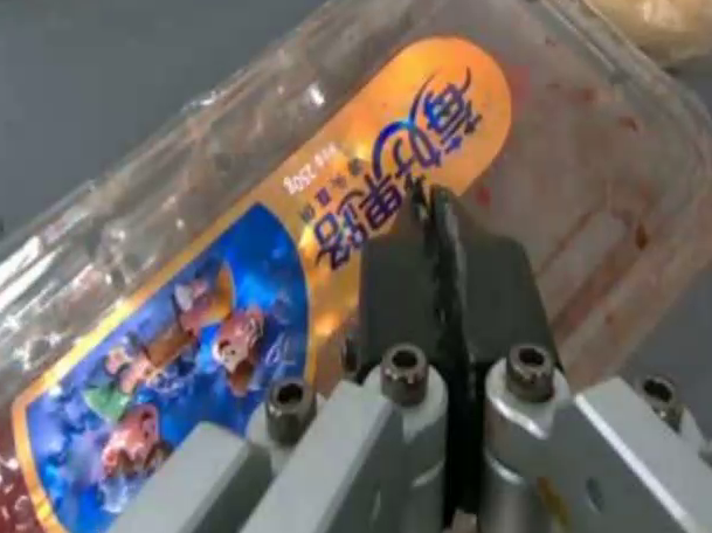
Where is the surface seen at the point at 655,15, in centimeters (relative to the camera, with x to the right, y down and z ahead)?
(9.8, -6.2, 17.8)

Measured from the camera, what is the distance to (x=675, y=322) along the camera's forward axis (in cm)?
15.4

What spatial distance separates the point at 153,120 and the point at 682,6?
18.2 centimetres

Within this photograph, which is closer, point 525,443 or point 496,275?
point 525,443

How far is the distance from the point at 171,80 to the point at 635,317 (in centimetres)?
16.8

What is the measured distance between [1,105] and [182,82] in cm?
7.0

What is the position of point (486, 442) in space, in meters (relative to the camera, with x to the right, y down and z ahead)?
(0.021, 0.021, 0.093)

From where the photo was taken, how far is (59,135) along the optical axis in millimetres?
207

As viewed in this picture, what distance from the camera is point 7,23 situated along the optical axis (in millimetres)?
234

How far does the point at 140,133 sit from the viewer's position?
20.2 centimetres

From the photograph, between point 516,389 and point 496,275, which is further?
point 496,275

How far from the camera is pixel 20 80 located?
220mm

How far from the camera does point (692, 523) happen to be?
0.203 ft

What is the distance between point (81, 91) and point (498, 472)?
0.625ft

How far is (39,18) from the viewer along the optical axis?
233mm

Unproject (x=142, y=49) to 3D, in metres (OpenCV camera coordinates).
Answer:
(-0.082, -0.063, 0.219)

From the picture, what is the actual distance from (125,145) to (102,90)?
0.082 ft

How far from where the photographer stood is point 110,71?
8.52 inches

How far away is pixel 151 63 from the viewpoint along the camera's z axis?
0.708ft

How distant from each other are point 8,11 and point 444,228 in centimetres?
21.4
